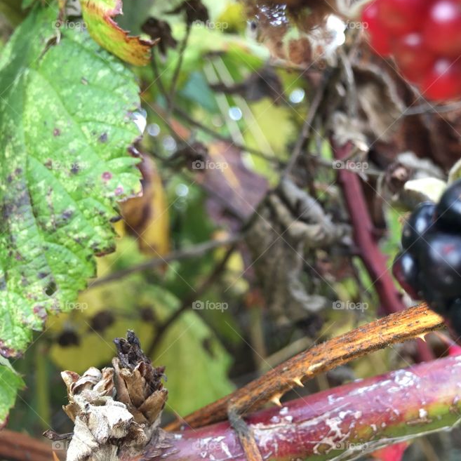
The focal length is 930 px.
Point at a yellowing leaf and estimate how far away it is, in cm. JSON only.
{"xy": [149, 213], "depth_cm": 18.4}
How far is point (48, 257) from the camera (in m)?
0.11
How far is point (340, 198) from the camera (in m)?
0.16
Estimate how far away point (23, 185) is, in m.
0.12
